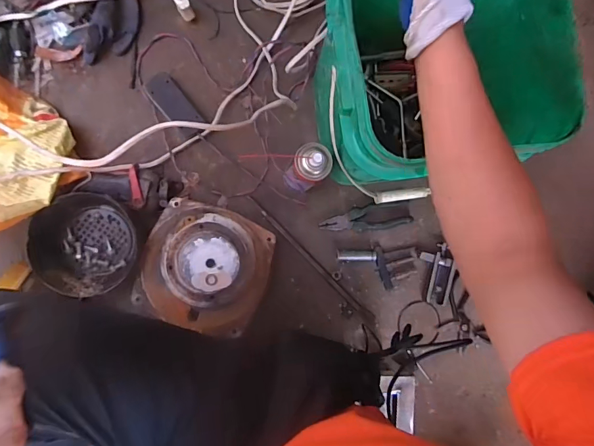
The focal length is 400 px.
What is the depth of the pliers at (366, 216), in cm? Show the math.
Edge pixels: (318, 224), (413, 218)
Real size across the line of sight ≈ 19.4 cm
Size in pixels = √((413 − 318)² + (224 − 218)²) = 95 px
Depth = focal length × real size / size in pixels = 400 × 19.4 / 95 = 81.7 cm
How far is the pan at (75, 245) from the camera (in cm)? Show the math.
Edge pixels: (26, 244), (138, 244)
Real size across the line of sight ≈ 20.3 cm
Size in pixels = 138 − 26 = 112 px
Depth = focal length × real size / size in pixels = 400 × 20.3 / 112 = 72.5 cm
